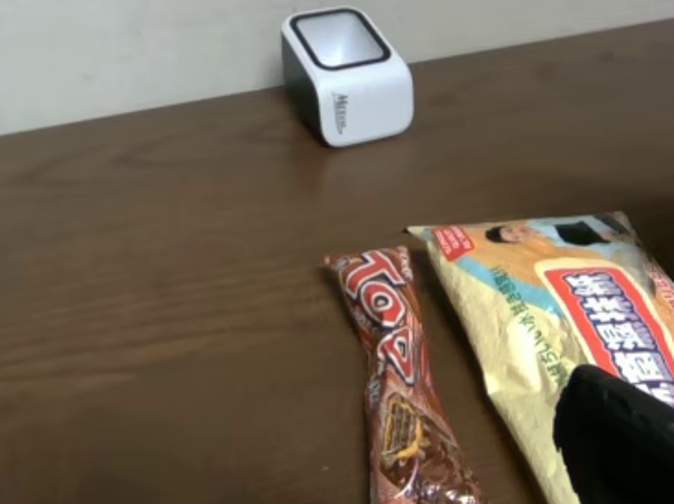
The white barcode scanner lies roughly 431 mm from the fingertips.
